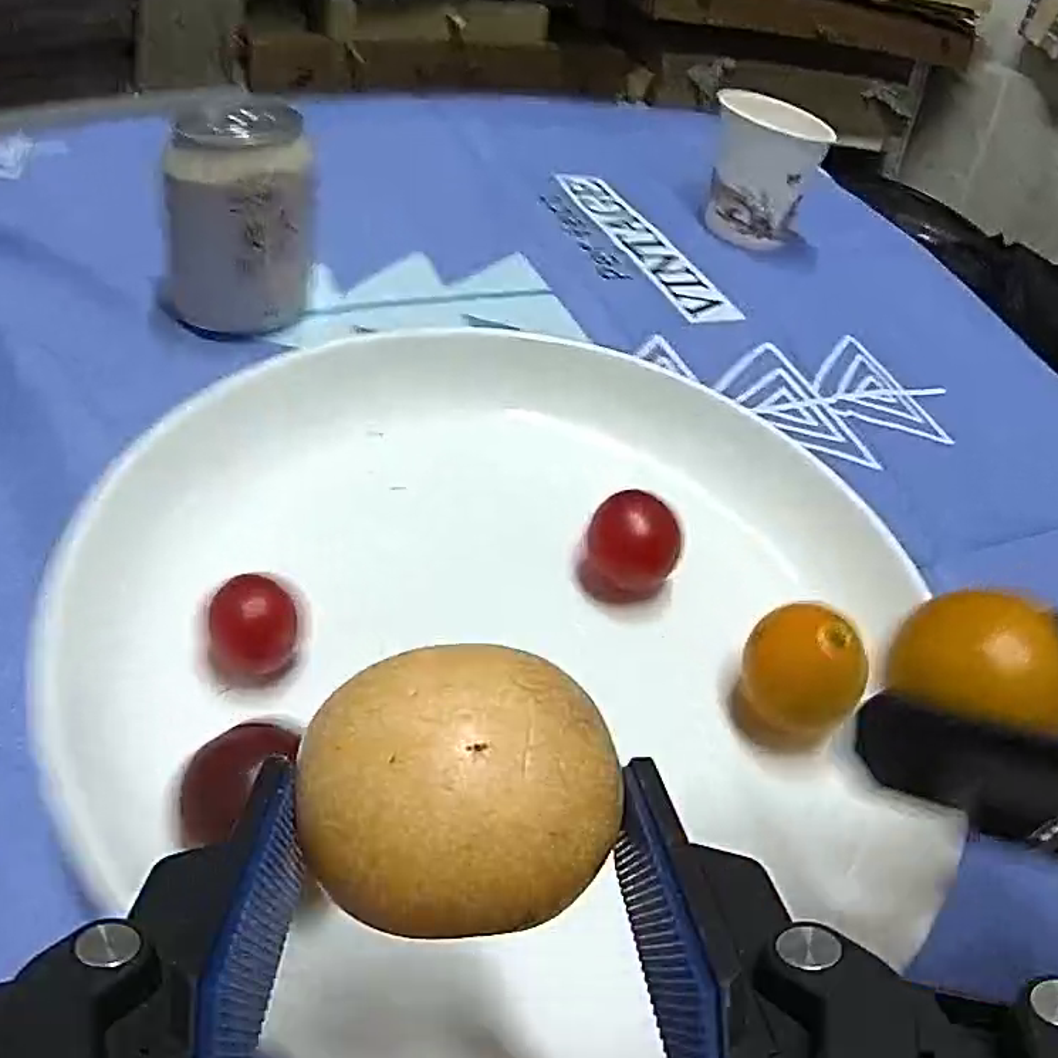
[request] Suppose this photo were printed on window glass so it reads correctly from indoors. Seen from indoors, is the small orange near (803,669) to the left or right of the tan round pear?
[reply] right
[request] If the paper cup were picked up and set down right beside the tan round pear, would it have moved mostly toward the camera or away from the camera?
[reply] toward the camera
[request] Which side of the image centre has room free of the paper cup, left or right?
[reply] left
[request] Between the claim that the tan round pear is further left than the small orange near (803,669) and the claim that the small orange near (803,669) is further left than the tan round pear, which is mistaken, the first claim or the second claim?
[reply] the second claim
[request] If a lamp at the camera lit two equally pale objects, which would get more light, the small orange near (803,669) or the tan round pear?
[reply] the tan round pear
